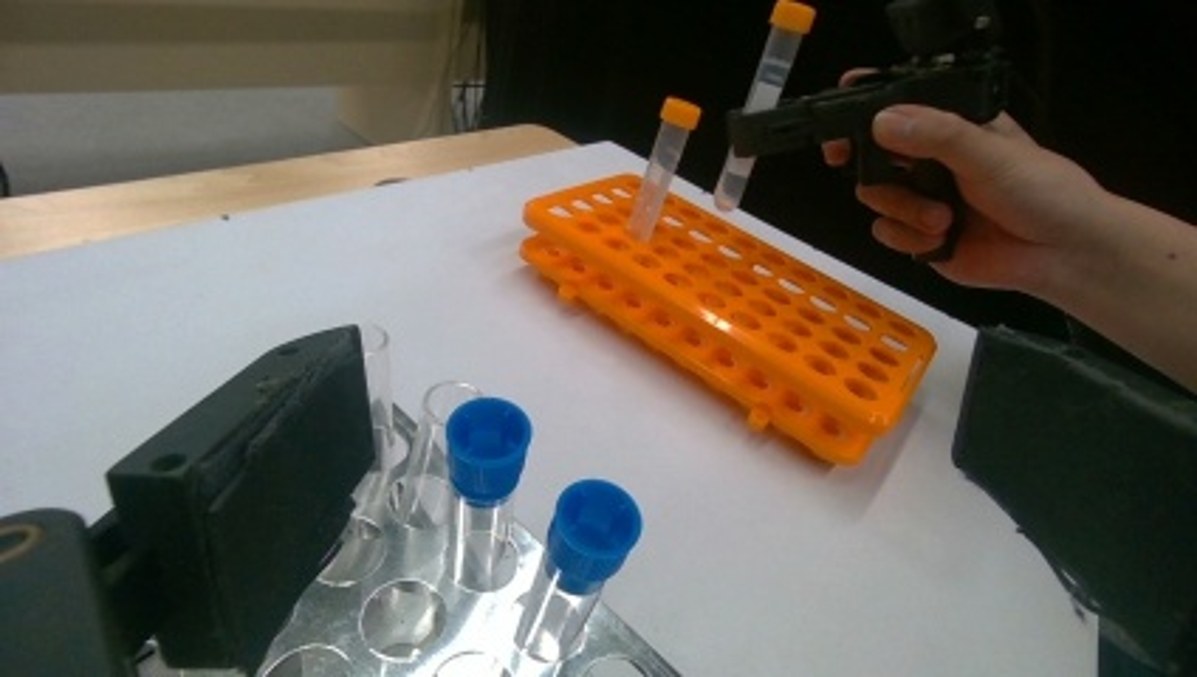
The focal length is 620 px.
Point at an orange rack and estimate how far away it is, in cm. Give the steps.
Location: (786, 342)
Opposite edges: (527, 209), (899, 411)
Size in pixels = √((899 − 527)² + (411 − 209)²) = 423 px
Physical size ≈ 23.6 cm
Depth = focal length × physical size / size in pixels = 620 × 23.6 / 423 = 34.6 cm
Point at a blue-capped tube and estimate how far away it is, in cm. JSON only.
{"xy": [597, 517], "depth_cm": 10.5}
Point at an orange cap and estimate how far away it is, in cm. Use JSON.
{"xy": [678, 111], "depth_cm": 33.8}
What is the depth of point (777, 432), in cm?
33.9
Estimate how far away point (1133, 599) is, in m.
0.066
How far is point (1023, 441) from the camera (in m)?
0.079
